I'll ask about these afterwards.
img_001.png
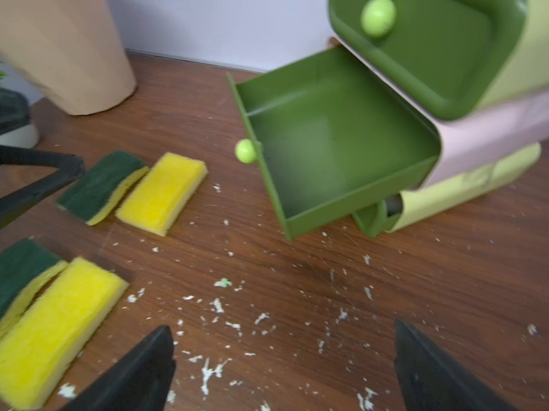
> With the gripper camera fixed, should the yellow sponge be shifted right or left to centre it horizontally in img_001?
Right
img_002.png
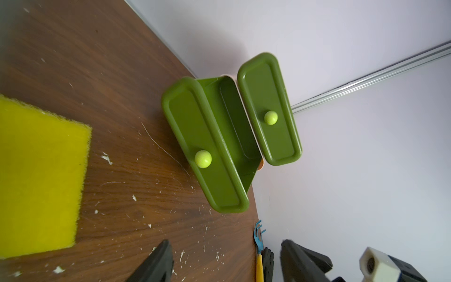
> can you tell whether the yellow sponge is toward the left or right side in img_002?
Left
